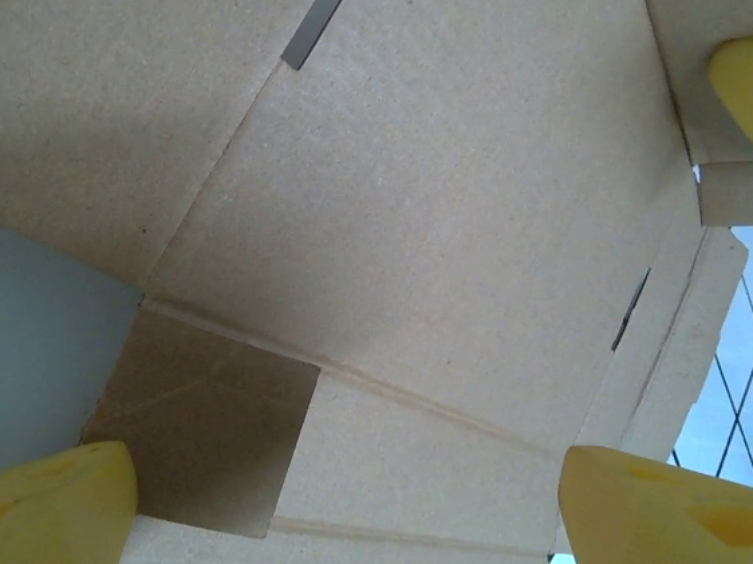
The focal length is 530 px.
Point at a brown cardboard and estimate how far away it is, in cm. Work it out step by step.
Pixel: (205, 409)
Endpoints: (102, 398), (289, 459)
Size in the image = sqrt((289 - 102)^2 + (459 - 398)^2) = 197 px
Real size: about 3.8 cm
Depth = focal length * real size / size in the image = 530 * 3.8 / 197 = 10.2 cm
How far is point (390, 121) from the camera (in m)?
0.133
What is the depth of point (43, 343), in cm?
11.3
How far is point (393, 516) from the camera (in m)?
0.160
